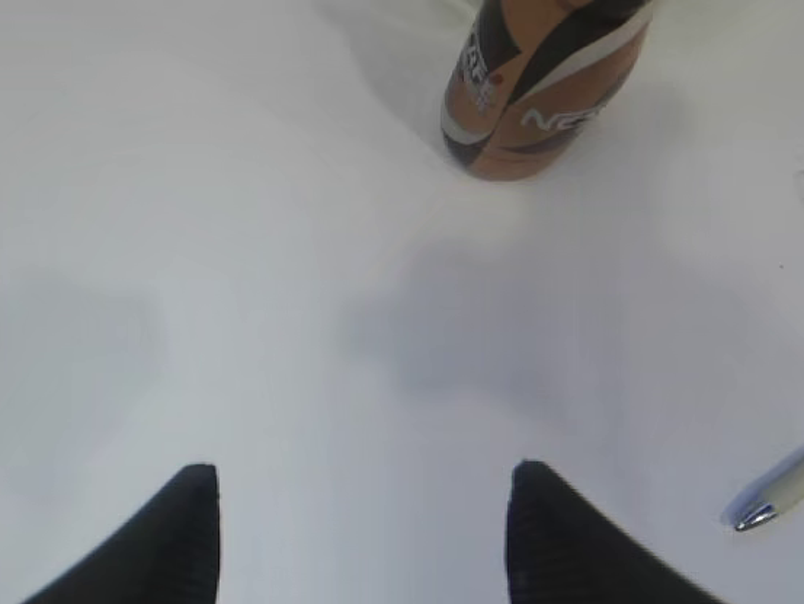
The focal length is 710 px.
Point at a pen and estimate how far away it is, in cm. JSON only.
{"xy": [765, 502], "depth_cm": 29.9}
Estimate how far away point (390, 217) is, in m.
0.32
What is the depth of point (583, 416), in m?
0.31
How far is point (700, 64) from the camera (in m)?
0.34
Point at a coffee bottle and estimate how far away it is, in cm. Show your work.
Pixel: (543, 64)
Edges: (465, 46), (604, 104)
Apparent size = √((604 - 465)² + (104 - 46)²) = 151 px
Real size ≈ 5.4 cm
Distance from the camera = focal length × real size / apparent size = 710 × 5.4 / 151 = 25.4 cm
